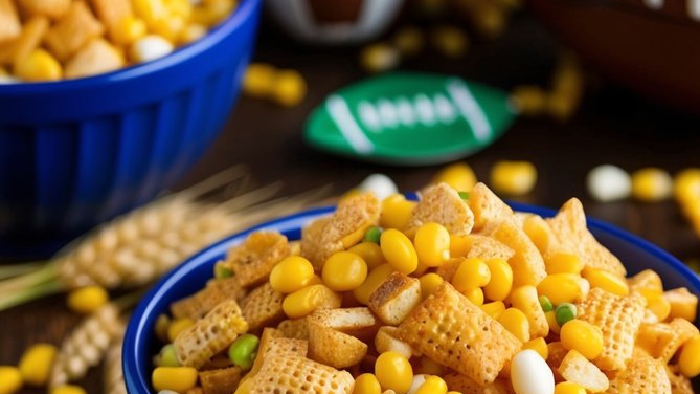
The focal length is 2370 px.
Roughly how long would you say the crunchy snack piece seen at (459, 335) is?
I'd put the crunchy snack piece seen at (459, 335) at 1.0 inches.
